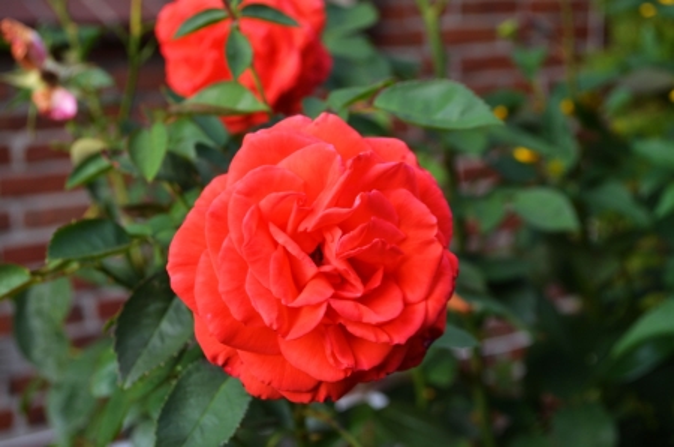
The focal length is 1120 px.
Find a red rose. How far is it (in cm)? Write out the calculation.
Position in the image: (315, 261)
Opposite edges: (210, 360), (417, 165)
Size in the image = sqrt((417 - 210)**2 + (360 - 165)**2) = 284 px
Actual size ~ 9.7 cm
Depth = focal length * actual size / size in the image = 1120 * 9.7 / 284 = 38.3 cm
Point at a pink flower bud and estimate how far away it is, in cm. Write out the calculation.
Position in the image: (56, 104)
Opposite edges: (33, 95), (77, 111)
Size in the image = sqrt((77 - 33)**2 + (111 - 95)**2) = 47 px
Actual size ~ 2.2 cm
Depth = focal length * actual size / size in the image = 1120 * 2.2 / 47 = 52.4 cm
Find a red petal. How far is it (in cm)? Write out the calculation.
Position in the image: (192, 243)
Opposite edges: (177, 294), (213, 179)
Size in the image = sqrt((213 - 177)**2 + (294 - 179)**2) = 121 px
Actual size ~ 4.2 cm
Depth = focal length * actual size / size in the image = 1120 * 4.2 / 121 = 38.9 cm
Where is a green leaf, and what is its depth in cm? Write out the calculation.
Position in the image: (436, 105)
Opposite edges: (378, 96), (502, 123)
Size in the image = sqrt((502 - 378)**2 + (123 - 96)**2) = 127 px
Actual size ~ 5.1 cm
Depth = focal length * actual size / size in the image = 1120 * 5.1 / 127 = 45.0 cm
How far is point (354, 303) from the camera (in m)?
0.381
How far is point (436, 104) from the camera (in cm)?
45.4
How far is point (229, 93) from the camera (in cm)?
46.2
